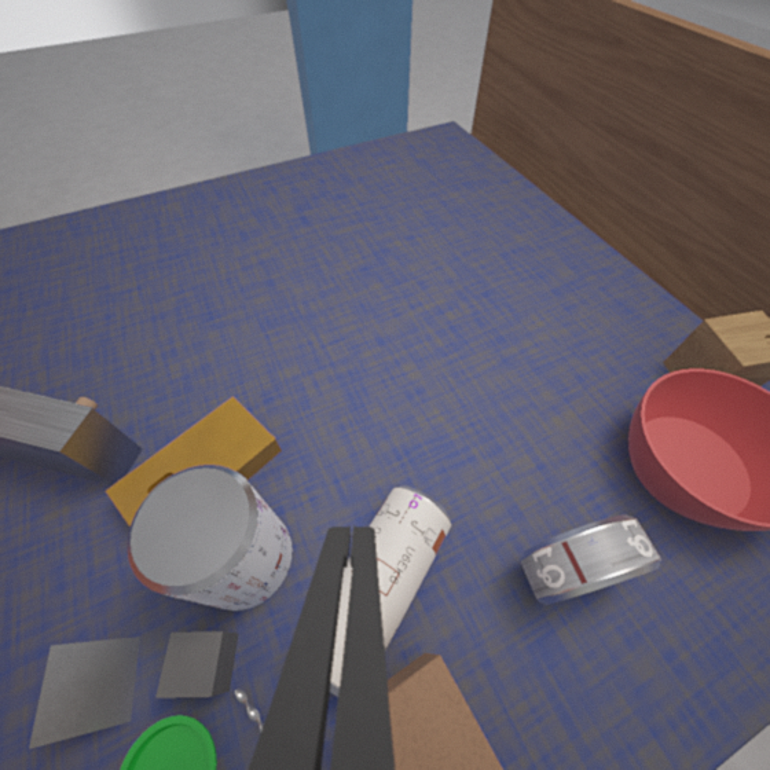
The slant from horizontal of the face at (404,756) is 0°.
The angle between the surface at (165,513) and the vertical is 90°.
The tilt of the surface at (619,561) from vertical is 87°.
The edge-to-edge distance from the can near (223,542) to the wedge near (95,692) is 5cm.
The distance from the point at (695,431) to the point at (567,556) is 23cm.
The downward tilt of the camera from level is 56°.
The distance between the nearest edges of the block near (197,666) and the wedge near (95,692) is 3cm.
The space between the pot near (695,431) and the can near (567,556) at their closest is 5cm.
